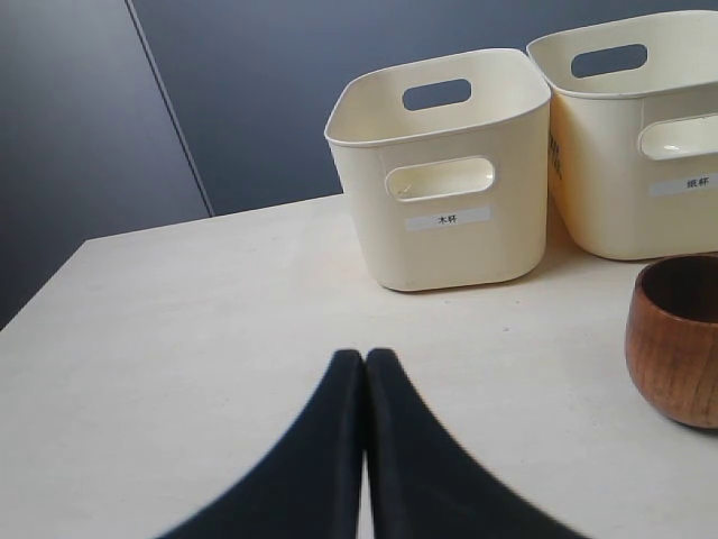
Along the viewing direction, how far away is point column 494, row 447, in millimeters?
343 mm

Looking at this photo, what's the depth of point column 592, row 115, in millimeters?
428 mm

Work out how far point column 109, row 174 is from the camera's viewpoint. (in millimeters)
1045 mm

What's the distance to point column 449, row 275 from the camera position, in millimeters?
486 mm

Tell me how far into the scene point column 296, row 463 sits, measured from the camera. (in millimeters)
75 mm

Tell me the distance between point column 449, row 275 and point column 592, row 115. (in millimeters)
172 mm

